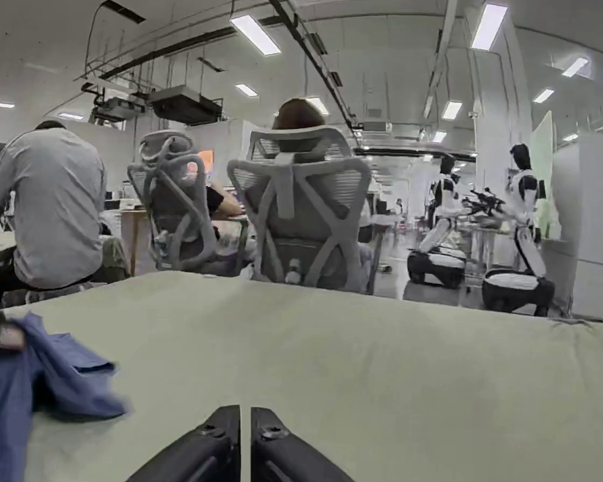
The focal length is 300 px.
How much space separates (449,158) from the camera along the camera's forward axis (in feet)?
11.206

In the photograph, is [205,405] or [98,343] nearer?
[205,405]

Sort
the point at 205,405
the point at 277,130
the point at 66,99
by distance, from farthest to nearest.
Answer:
the point at 66,99, the point at 277,130, the point at 205,405

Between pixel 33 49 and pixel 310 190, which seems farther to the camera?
pixel 33 49

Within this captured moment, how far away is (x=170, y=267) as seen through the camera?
59.71 inches

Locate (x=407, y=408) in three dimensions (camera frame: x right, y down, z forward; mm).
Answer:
(153, 220, 360)

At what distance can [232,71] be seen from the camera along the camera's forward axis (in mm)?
7282

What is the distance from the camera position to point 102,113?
6.042 metres

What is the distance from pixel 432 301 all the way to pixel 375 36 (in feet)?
19.680

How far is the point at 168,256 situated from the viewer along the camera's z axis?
58.98 inches

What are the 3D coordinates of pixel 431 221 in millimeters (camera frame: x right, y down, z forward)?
(1619, -270, 3638)

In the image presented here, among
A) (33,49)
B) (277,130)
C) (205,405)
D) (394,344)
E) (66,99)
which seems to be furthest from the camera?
(66,99)

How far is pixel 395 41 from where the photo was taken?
5.859m

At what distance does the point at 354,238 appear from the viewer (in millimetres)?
1111

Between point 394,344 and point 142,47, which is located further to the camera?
point 142,47

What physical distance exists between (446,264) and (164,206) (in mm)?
3039

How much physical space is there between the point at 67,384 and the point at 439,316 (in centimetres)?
83.5

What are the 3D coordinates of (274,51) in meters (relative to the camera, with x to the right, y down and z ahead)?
(-0.312, -3.080, 4.385)

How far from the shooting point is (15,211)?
30.53 inches

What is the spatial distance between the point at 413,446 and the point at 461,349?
0.341 meters

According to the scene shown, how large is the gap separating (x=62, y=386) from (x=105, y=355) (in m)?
0.201

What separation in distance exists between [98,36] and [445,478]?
26.725 feet

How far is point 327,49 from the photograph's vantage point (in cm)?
651.9
